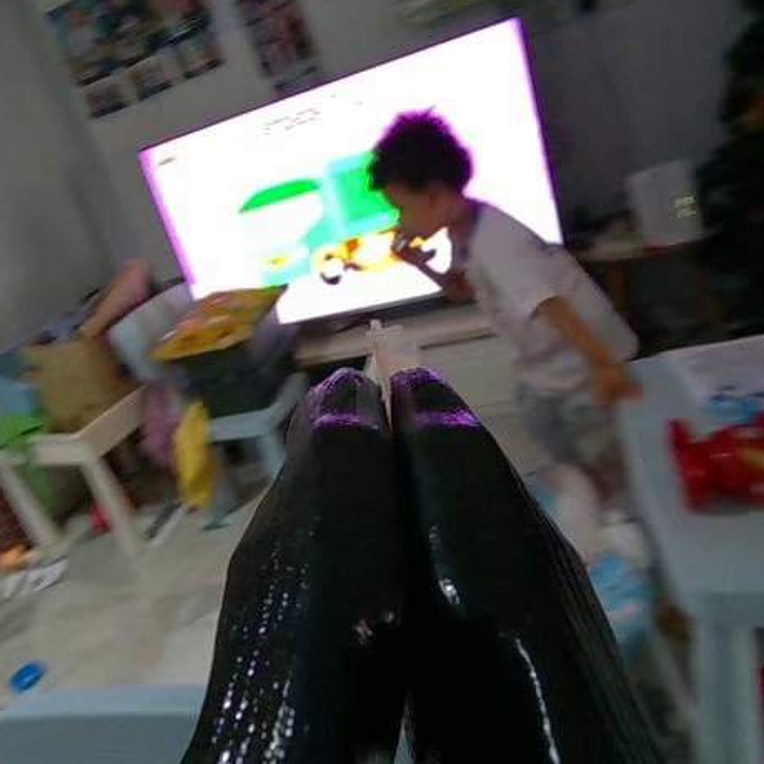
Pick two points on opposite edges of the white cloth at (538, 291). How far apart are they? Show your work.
Real span ≈ 15.9 cm
Endpoints: (491, 318), (579, 268)
Span in the image = √((579 − 491)² + (318 − 268)²) = 101 px
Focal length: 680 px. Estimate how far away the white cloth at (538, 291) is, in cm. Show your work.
Depth = focal length × real span / span in the image = 680 × 15.9 / 101 = 107.0 cm
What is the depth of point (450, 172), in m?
1.079
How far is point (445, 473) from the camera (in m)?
0.068
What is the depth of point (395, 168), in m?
1.092
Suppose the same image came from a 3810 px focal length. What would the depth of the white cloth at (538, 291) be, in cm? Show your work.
Depth = focal length × real span / span in the image = 3810 × 15.9 / 101 = 599.8 cm
